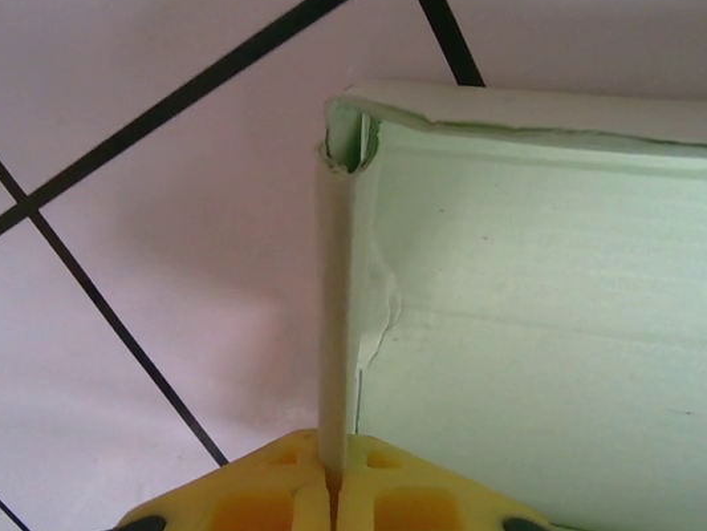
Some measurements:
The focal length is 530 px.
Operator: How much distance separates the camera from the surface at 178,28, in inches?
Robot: 3.8 inches
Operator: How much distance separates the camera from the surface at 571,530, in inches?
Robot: 5.0 inches
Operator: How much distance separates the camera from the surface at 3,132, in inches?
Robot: 4.4 inches
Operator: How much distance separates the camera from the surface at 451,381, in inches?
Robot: 4.5 inches
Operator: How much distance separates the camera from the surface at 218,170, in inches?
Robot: 4.2 inches
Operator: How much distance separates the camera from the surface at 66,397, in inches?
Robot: 5.8 inches
